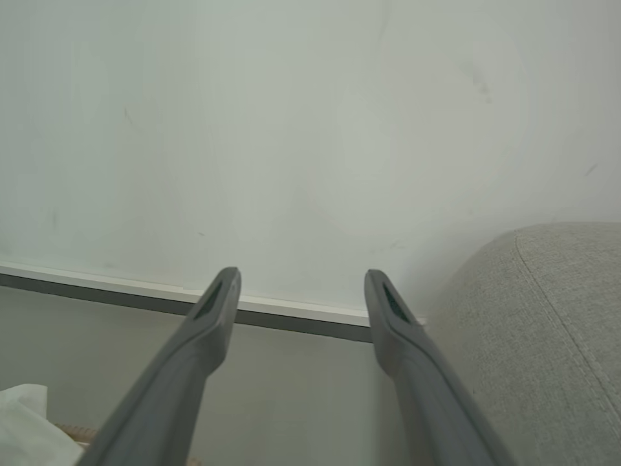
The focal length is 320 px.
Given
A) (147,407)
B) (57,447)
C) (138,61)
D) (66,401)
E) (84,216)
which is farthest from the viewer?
(84,216)

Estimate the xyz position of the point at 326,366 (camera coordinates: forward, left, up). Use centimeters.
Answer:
(52.9, -2.6, -22.9)

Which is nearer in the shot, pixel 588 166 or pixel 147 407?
pixel 147 407

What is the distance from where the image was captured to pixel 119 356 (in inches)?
20.91

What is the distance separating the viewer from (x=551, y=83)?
339mm

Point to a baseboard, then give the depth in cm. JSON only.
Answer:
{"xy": [281, 311], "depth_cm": 55.8}

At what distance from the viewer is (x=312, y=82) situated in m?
0.378

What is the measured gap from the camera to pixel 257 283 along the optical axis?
1.812 ft

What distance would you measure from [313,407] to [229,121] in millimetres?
428

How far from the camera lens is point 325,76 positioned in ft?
1.223

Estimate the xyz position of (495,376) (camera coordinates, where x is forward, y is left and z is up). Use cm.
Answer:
(20.7, -12.5, -9.7)

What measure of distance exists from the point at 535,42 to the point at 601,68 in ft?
0.252

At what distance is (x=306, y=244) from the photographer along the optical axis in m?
0.494

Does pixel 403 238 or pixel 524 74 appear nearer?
pixel 524 74

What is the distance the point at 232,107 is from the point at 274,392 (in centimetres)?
42.1

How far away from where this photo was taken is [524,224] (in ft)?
1.377

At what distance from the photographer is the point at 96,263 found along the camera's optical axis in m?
0.592

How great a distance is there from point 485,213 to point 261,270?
34.9 centimetres
